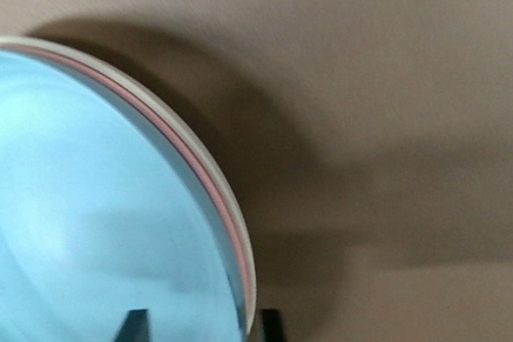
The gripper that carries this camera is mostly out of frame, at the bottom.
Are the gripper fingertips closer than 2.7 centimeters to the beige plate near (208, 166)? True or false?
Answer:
False.
